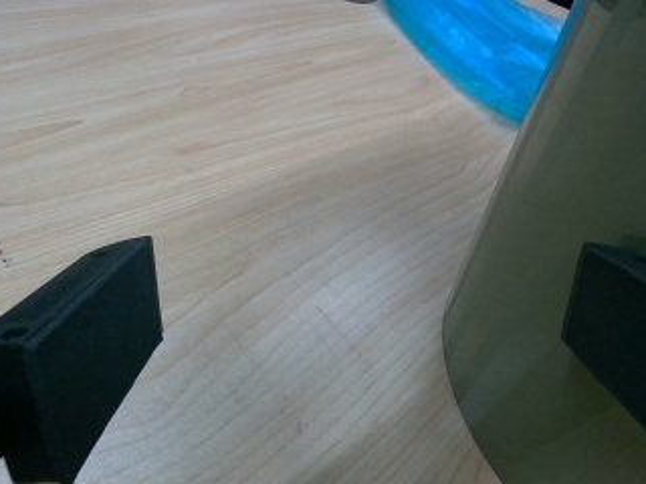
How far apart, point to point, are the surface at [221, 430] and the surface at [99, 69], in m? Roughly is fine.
0.26
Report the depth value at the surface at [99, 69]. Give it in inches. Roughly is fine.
12
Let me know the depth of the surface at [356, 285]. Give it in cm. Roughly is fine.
20
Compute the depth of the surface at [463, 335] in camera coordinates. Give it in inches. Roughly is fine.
6
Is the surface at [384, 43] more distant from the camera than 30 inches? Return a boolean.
False
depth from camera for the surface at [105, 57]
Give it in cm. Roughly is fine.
31
